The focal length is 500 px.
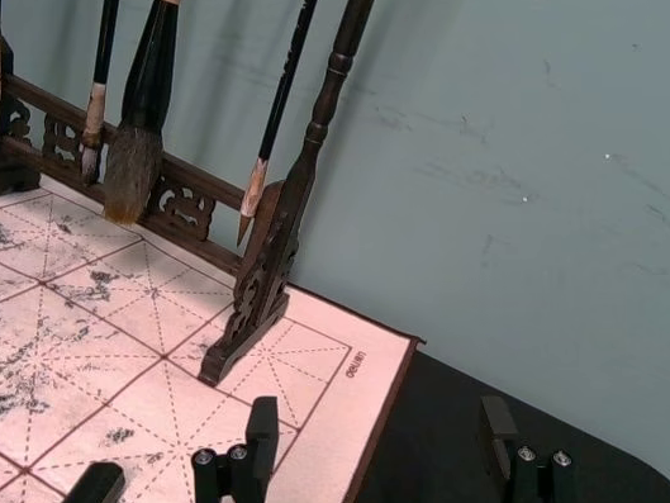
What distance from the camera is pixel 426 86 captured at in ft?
1.19

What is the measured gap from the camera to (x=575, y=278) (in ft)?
1.22

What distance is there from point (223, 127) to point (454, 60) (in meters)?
0.19

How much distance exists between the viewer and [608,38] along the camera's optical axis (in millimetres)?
317

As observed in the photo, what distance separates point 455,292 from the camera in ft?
1.33

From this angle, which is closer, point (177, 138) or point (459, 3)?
point (459, 3)

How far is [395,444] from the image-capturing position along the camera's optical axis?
312 mm

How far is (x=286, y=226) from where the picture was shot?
0.31 m

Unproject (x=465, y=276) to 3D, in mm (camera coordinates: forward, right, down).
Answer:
(400, 106, 20)

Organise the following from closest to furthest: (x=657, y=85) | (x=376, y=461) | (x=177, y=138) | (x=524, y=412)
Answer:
(x=376, y=461), (x=657, y=85), (x=524, y=412), (x=177, y=138)

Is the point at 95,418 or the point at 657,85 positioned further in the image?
the point at 657,85

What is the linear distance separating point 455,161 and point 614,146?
0.11m

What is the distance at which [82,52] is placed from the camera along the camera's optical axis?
441mm

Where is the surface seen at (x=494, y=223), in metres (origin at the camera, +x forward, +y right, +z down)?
(0.379, 0.123, -0.021)

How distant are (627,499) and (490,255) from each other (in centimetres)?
19.8

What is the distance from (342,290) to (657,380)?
26.3 cm

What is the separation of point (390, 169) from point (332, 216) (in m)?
0.06

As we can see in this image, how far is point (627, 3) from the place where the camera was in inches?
12.11

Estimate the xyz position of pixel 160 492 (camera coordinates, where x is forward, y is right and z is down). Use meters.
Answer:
(0.242, -0.084, 0.117)

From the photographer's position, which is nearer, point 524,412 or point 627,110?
point 627,110

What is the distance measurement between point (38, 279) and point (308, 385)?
196 millimetres

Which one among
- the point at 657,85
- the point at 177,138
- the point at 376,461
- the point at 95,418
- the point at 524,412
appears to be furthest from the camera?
the point at 177,138

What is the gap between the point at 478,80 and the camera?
350 millimetres
